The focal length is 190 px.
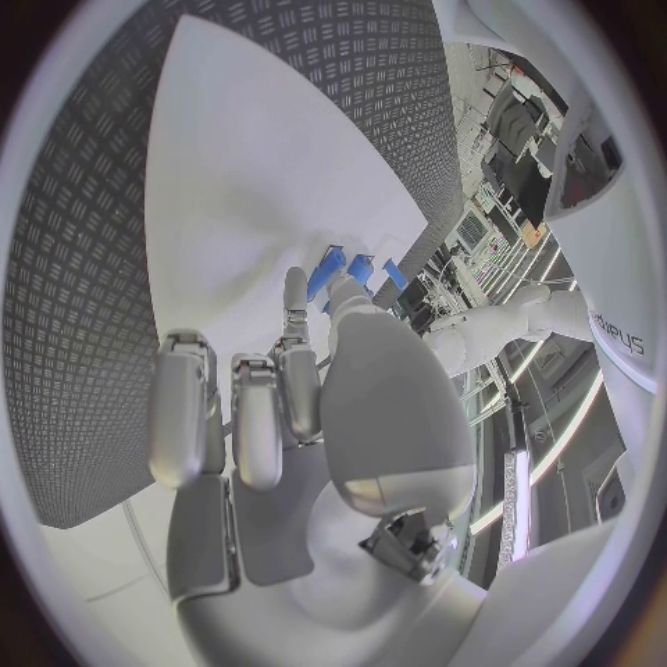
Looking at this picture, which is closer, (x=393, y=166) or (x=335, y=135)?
(x=335, y=135)

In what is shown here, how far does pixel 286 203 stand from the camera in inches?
4.00

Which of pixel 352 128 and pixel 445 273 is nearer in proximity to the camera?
pixel 352 128

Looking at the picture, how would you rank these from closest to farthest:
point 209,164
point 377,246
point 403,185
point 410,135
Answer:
point 209,164, point 410,135, point 403,185, point 377,246

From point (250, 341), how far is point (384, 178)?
0.174m

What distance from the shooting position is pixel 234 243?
95mm

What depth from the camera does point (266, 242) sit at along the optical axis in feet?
0.363

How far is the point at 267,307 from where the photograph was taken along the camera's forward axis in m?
0.157

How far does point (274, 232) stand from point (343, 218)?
64mm

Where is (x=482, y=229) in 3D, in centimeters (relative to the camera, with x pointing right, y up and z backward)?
(186.6, 98.6, -166.1)

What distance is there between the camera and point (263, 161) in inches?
2.93

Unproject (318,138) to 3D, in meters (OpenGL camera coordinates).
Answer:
(-0.005, 0.087, -0.083)

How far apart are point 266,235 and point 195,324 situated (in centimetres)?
6.9

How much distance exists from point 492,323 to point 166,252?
53.8 cm

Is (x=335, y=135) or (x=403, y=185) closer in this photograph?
(x=335, y=135)

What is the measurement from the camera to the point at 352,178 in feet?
0.396

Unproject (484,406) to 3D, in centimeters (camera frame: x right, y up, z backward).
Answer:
(219.4, -83.5, -200.1)

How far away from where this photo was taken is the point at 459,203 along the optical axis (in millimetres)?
369

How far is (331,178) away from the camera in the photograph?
0.109 m

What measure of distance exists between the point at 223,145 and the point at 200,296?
0.238 feet

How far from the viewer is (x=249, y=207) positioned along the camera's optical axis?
8.7 cm

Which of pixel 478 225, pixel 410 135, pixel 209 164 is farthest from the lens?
pixel 478 225

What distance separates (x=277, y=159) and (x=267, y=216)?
1.09 inches
